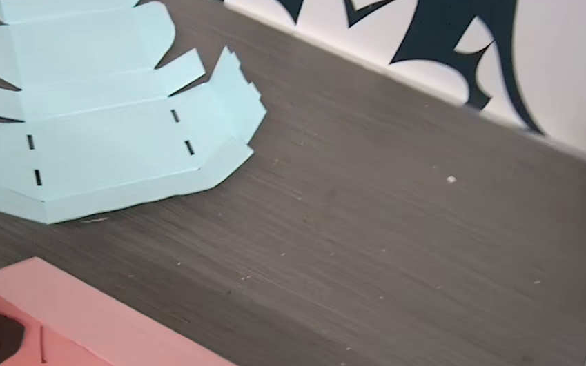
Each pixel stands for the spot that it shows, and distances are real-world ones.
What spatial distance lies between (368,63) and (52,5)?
0.377 m

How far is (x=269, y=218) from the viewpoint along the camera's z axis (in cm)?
43.3

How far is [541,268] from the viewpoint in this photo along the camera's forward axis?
482mm

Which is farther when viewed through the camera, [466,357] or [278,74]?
[278,74]

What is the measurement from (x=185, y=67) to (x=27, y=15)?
0.625 feet

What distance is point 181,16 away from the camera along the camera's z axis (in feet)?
1.896

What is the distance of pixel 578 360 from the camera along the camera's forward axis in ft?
1.418

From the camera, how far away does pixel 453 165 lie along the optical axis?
53.7 centimetres

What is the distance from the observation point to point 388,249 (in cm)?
44.8

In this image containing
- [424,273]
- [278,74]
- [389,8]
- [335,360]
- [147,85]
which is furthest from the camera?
[389,8]

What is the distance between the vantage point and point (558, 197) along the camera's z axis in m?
0.547

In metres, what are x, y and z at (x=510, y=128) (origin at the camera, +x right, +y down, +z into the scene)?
(0.226, -0.048, 0.599)

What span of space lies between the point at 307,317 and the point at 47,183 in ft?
0.826

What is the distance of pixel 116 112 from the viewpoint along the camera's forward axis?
454 mm

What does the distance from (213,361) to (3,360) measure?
11.5 cm

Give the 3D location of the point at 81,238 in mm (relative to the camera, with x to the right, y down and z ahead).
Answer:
(-180, 42, 367)

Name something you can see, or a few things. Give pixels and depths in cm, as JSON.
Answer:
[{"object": "flat light-blue box blank", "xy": [114, 122], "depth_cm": 44.6}]

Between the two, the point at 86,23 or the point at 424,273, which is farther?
the point at 86,23
